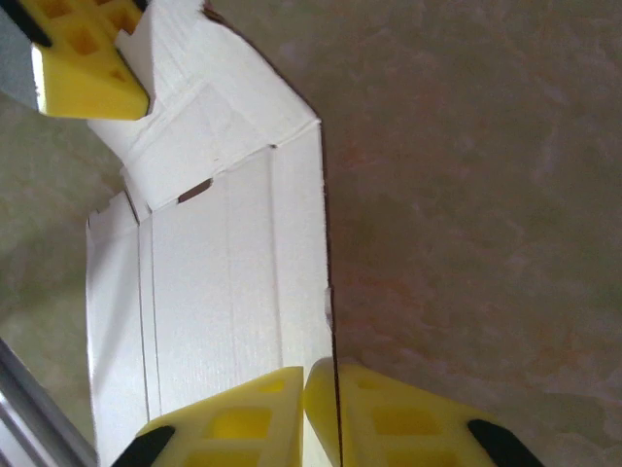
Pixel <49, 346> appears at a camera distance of 36.8 cm.
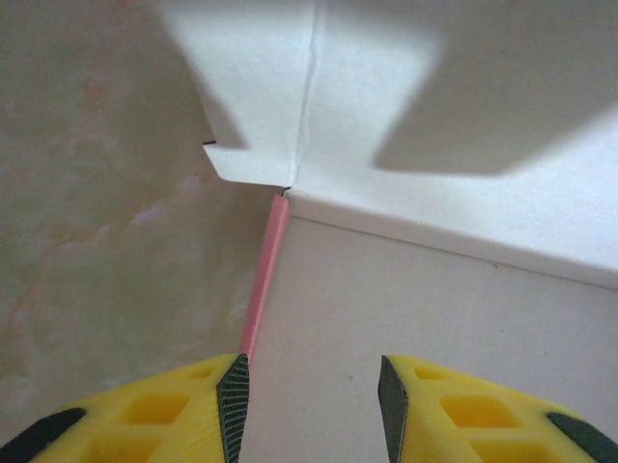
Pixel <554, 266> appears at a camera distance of 18.1 cm.
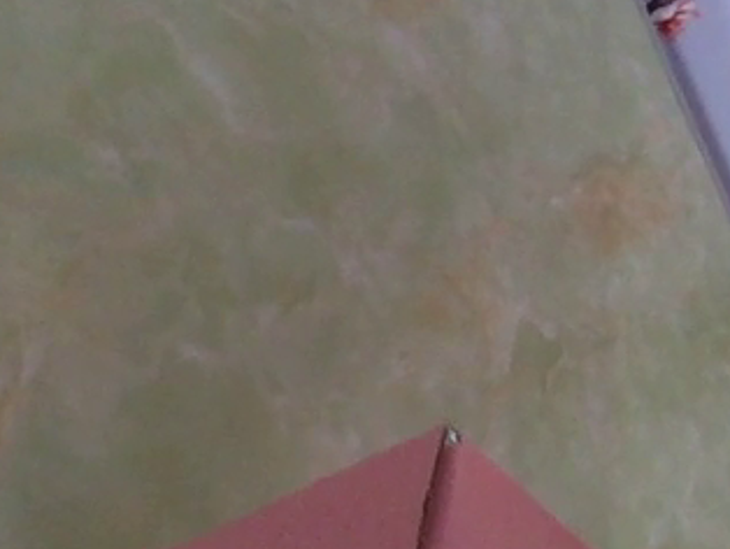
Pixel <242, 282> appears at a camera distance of 29.7 cm.
